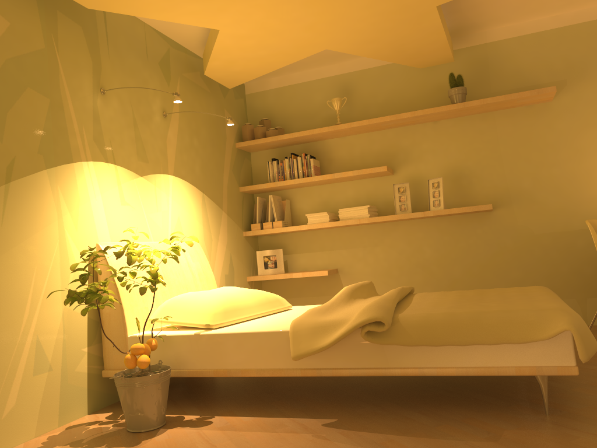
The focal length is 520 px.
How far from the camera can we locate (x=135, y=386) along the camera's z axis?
229 centimetres

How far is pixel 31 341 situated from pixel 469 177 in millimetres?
3329

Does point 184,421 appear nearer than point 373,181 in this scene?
Yes

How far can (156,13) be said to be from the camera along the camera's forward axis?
2.91 meters

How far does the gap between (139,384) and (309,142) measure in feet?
9.57

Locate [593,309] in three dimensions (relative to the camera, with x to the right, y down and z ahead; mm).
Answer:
(2220, 642, 3888)

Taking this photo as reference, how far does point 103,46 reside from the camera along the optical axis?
3.11m

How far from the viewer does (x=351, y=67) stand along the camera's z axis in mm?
4592

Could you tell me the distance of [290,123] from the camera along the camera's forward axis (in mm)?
4789

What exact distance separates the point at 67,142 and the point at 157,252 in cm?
76

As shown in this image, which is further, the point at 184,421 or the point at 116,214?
the point at 116,214

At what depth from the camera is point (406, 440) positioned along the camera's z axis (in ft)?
6.36

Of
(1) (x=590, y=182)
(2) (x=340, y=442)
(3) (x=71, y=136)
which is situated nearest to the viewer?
(2) (x=340, y=442)

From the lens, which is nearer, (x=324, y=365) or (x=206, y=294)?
(x=324, y=365)

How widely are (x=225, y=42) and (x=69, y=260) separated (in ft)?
5.58

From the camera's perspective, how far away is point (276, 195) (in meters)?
4.82

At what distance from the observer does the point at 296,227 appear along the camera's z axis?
442cm

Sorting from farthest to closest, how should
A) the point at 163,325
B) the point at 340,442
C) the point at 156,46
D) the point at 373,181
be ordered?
the point at 373,181, the point at 156,46, the point at 163,325, the point at 340,442

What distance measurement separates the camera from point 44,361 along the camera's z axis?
247cm

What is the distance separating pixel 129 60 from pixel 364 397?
2.50m

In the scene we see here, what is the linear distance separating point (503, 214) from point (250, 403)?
8.52 ft

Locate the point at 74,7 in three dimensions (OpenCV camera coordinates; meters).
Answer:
(-1.26, -1.22, 2.91)

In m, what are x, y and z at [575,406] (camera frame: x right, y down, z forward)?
(1.14, 0.75, 2.14)
